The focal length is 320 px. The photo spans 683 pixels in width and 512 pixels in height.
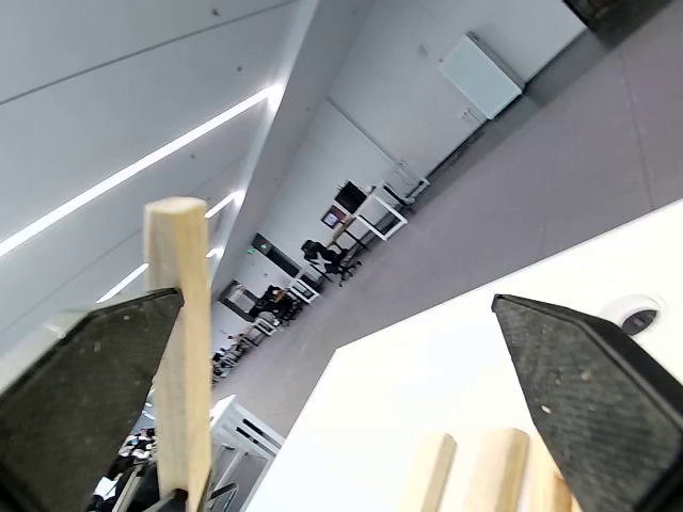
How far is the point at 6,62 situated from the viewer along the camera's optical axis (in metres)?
1.50

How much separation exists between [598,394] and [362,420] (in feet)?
1.70

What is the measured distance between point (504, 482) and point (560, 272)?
0.24 m

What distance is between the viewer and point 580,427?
0.205ft

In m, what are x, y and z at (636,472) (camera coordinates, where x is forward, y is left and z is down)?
(0.050, -0.047, 0.031)

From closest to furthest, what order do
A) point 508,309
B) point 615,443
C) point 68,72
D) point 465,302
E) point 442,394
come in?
point 615,443
point 508,309
point 442,394
point 465,302
point 68,72

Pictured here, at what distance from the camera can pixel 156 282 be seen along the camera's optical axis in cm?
11.0

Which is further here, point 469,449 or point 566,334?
point 469,449

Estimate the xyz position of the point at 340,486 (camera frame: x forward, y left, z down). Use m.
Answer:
(0.452, -0.001, 0.294)

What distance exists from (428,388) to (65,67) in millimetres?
2476

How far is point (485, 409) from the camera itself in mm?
332

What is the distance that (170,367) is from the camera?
0.14m

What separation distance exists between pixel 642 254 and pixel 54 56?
2525mm

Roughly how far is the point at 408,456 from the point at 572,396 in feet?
1.22

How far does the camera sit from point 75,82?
1.87m

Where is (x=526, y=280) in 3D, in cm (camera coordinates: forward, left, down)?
(41.6, -23.9, 0.5)

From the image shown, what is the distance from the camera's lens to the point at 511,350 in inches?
3.36

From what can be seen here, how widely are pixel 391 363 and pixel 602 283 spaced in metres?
0.34

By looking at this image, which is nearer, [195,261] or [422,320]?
[195,261]

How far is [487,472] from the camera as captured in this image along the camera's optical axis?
264 mm

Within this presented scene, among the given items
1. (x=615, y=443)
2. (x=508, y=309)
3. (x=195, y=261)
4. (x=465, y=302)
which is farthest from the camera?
(x=465, y=302)

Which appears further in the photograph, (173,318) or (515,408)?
(515,408)

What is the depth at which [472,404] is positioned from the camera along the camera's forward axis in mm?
351
